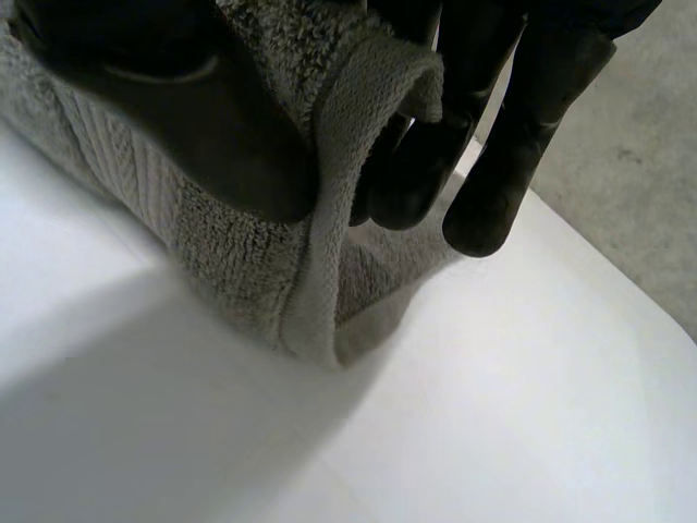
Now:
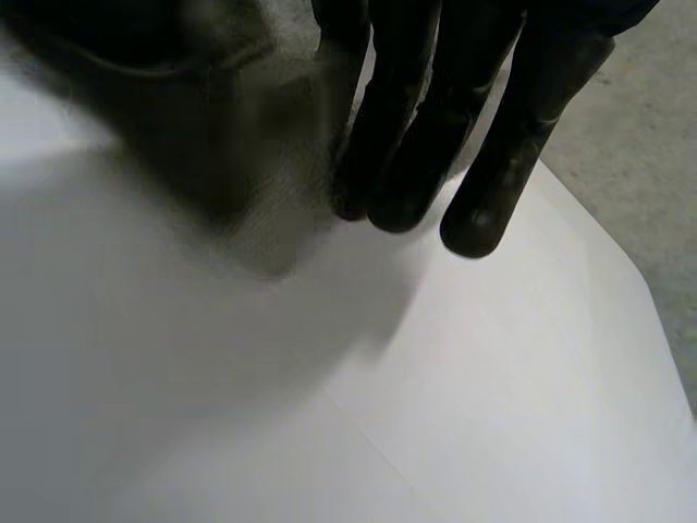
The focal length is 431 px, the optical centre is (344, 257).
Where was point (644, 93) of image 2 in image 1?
[676, 170]
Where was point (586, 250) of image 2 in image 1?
[635, 334]
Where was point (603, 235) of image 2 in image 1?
[650, 307]
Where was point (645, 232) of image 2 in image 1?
[694, 300]
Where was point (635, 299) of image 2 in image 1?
[692, 378]
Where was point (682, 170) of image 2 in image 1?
out of view
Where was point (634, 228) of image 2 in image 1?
[682, 296]
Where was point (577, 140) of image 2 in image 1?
[614, 214]
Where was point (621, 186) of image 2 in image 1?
[663, 257]
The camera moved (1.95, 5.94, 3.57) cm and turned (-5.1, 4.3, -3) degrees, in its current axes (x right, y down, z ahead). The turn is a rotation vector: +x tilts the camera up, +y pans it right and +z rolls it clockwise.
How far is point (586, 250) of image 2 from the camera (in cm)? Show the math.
Match in image 1: (635, 334)
Lens distortion: small
Without the rotation = (635, 334) rotated by (5.1, -4.3, 3) degrees = (584, 306)
Parallax in y = 306 - 250 = 56 px
Pixels from centre = 306 - 257 = 49 px
Depth = (focal length × move down - pixels from centre × move ahead) / parallax = (431 × 5.94 - 49 × 3.57) / 56 = (2560.14 - 174.93) / 56 = 2385.21 / 56 = 42.6 cm
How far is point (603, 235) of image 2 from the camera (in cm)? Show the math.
Match in image 1: (650, 307)
Lens distortion: small
Without the rotation = (650, 307) rotated by (5.1, -4.3, 3) degrees = (600, 281)
Parallax in y = 281 - 235 = 46 px
Pixels from centre = 281 - 257 = 24 px
Depth = (focal length × move down - pixels from centre × move ahead) / parallax = (431 × 5.94 - 24 × 3.57) / 46 = (2560.14 - 85.68) / 46 = 2474.46 / 46 = 53.8 cm
